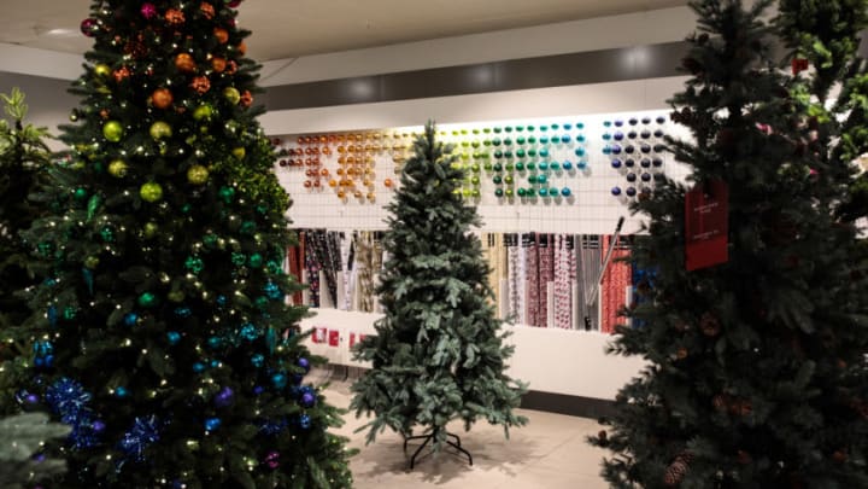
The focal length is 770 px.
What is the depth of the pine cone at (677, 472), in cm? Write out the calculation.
Edges: (684, 458), (667, 484)
Real span ≈ 9.7 cm
Span in pixels = √((684 − 667)² + (484 − 458)²) = 31 px
Depth = focal length × real span / span in pixels = 770 × 9.7 / 31 = 240.9 cm
